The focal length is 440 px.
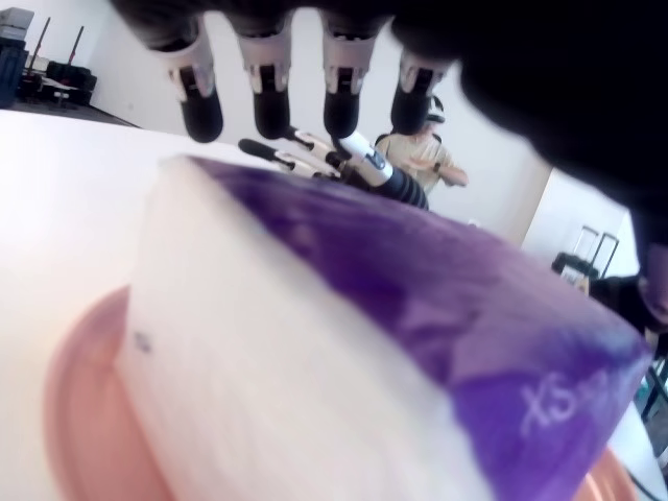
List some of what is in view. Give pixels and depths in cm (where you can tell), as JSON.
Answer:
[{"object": "person", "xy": [418, 146], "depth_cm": 279.2}, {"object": "plate", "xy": [85, 418]}, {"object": "pack", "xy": [343, 344]}]

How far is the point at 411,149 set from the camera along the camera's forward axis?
110.37 inches
